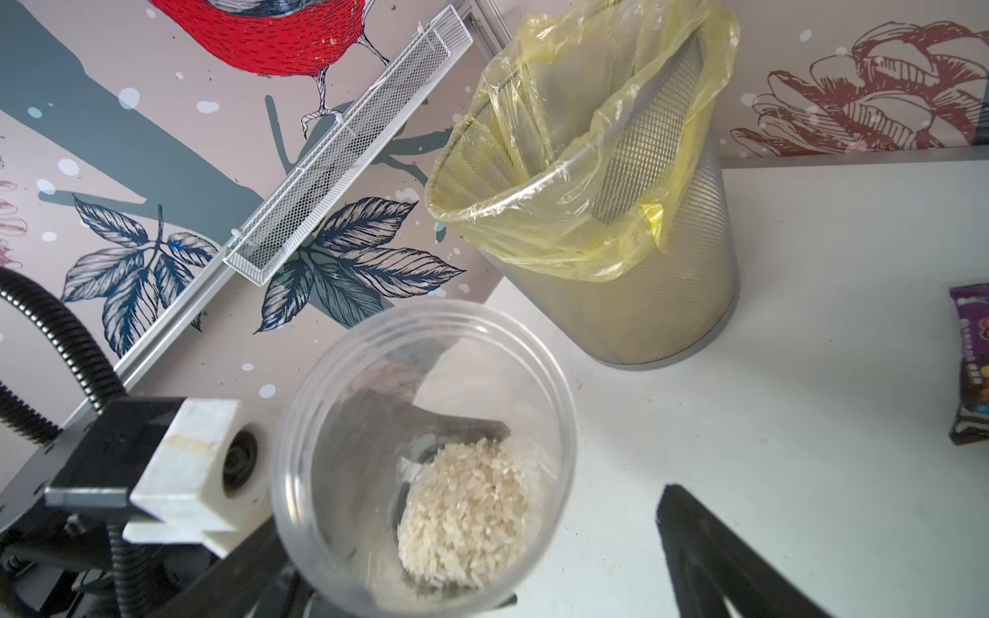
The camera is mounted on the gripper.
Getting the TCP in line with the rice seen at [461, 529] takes one inch to the left and two inches down.
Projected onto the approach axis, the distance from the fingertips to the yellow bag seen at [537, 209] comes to six inches.
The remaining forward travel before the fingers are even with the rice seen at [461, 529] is one inch.
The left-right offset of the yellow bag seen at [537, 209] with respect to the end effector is one inch to the right.
